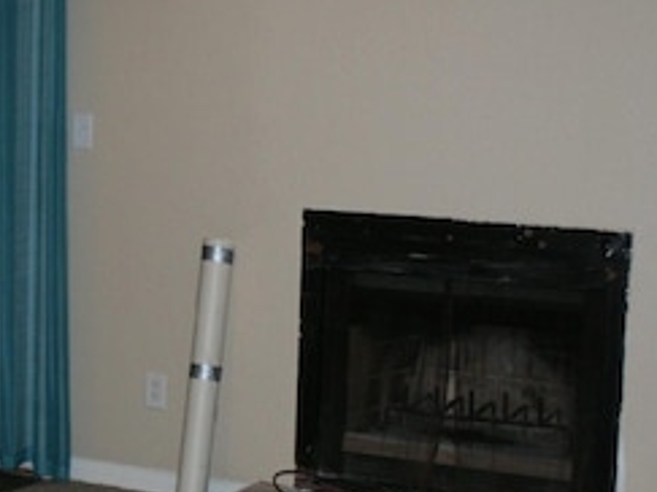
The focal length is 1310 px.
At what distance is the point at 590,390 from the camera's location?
370 centimetres

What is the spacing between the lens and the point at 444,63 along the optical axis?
3803 millimetres

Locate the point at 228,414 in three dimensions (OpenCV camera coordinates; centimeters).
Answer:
(-32, 54, 413)

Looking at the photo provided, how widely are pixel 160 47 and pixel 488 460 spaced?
5.40 feet

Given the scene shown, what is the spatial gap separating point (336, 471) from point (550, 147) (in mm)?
1174

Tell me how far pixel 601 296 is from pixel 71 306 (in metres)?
1.76

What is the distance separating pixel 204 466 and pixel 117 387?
524 mm

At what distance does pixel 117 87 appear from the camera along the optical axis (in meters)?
4.24

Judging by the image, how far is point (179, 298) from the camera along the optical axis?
420 cm

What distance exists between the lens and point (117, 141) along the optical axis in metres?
4.25

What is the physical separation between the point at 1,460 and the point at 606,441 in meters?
1.99

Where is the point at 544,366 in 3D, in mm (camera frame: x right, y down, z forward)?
(614, 344, 3755)

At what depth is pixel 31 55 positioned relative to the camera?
418 cm

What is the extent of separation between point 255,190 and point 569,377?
111cm

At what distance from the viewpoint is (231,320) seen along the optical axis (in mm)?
4105

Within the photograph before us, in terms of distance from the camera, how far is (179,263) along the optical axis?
165 inches

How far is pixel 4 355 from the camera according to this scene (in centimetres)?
429

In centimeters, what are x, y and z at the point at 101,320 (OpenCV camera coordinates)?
(-76, 25, 431)
